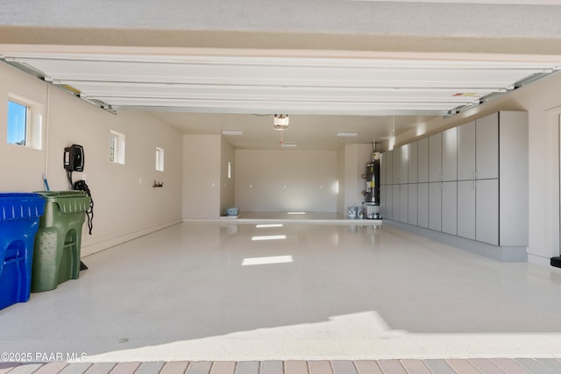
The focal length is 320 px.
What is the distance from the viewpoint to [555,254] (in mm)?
4379

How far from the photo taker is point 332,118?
303 inches

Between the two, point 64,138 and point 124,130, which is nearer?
point 64,138

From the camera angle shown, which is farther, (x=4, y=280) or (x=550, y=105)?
(x=550, y=105)

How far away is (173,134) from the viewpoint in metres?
9.28

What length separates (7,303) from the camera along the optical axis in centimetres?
271

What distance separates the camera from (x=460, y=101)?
15.0 ft

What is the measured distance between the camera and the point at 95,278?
3621mm

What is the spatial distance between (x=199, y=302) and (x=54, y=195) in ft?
6.02

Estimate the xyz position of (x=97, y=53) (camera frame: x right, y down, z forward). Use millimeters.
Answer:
(-1533, -1117, 2676)

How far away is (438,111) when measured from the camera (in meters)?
5.19

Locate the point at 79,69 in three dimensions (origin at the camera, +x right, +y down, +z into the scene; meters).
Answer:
(-2.21, -1.29, 3.50)

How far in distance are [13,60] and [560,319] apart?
5476 mm

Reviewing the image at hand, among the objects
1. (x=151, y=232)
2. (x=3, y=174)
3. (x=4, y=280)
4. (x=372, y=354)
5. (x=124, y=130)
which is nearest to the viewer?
(x=372, y=354)

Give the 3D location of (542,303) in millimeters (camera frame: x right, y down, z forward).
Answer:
(2373, 1058, 2895)

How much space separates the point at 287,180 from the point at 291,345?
40.9 ft

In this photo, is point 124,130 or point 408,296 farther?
point 124,130

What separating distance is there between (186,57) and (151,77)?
97 cm

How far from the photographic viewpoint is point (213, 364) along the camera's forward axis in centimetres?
189

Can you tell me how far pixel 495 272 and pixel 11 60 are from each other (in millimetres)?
5964

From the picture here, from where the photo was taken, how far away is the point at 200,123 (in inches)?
330

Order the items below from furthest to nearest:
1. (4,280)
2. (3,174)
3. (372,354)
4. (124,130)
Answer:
(124,130)
(3,174)
(4,280)
(372,354)

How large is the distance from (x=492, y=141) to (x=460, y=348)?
3.96 m
